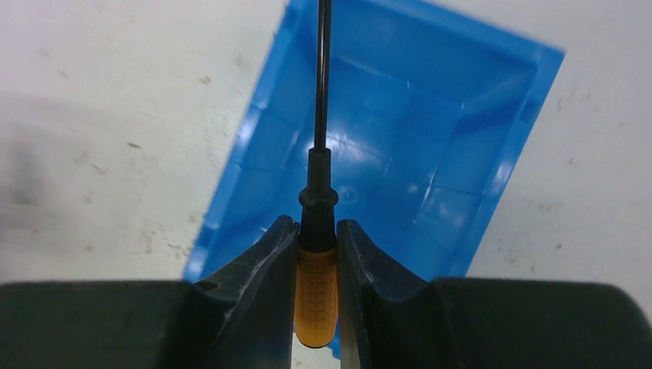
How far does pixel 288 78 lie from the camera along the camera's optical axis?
208 millimetres

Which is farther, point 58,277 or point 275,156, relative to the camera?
point 58,277

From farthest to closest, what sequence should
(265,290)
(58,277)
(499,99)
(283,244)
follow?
(58,277) → (499,99) → (283,244) → (265,290)

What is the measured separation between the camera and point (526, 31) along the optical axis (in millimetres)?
270

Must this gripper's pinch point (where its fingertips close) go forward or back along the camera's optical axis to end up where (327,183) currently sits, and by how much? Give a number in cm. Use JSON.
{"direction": "back", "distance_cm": 2.3}

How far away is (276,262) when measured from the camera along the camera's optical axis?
0.091 m

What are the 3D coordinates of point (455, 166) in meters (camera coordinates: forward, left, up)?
(0.245, -0.094, 0.013)

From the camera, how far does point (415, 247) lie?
26.5 centimetres

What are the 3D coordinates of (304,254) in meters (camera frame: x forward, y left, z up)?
(0.127, 0.008, -0.027)

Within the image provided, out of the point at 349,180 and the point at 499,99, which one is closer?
the point at 499,99

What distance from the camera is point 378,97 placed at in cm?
27.9

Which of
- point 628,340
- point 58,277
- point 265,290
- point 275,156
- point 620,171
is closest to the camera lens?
point 628,340

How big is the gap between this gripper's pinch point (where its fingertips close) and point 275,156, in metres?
0.112

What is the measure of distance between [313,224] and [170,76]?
23.1 centimetres

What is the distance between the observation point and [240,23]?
0.923 ft

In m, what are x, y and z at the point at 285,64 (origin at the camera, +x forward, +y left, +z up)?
(0.196, 0.024, 0.070)

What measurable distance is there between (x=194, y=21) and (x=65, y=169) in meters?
0.172

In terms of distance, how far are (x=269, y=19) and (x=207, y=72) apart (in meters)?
0.069

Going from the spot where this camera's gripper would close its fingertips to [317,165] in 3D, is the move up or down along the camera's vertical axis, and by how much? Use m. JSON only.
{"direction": "up", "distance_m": 0.025}

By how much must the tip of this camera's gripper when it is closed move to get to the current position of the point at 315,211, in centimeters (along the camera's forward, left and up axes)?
(-2.6, 0.1, 0.8)

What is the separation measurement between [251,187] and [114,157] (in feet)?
0.499

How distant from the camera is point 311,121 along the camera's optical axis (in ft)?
0.923

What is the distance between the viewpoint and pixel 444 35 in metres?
0.187

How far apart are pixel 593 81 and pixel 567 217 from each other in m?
0.112

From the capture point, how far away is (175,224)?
0.959 feet

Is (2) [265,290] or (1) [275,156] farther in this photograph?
(1) [275,156]

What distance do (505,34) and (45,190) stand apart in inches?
14.58
